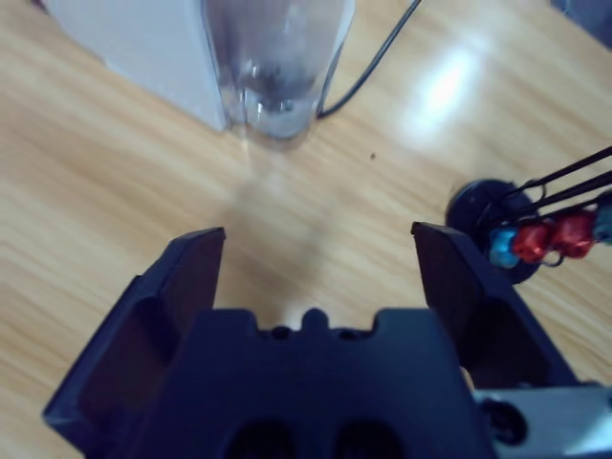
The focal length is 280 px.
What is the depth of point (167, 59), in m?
0.196
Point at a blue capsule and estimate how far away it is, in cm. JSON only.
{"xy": [502, 257], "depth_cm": 25.5}
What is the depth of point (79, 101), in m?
0.245
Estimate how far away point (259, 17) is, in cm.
14.2
